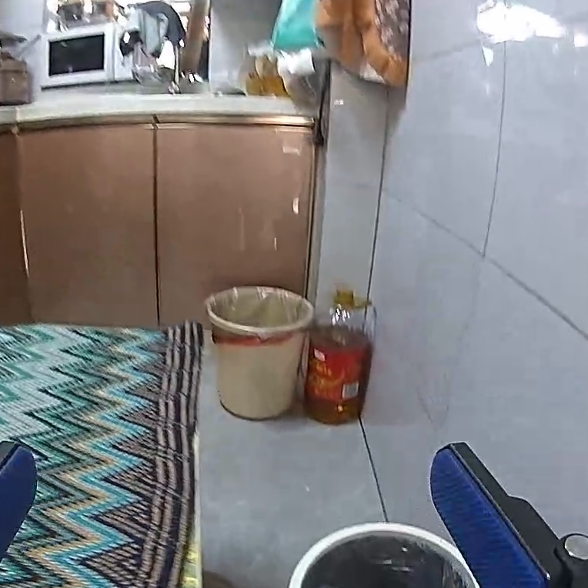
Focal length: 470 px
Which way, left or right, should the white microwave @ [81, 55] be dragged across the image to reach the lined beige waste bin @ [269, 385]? right
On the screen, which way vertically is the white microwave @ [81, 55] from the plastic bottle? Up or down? up
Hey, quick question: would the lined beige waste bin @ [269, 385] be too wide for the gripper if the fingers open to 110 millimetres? yep
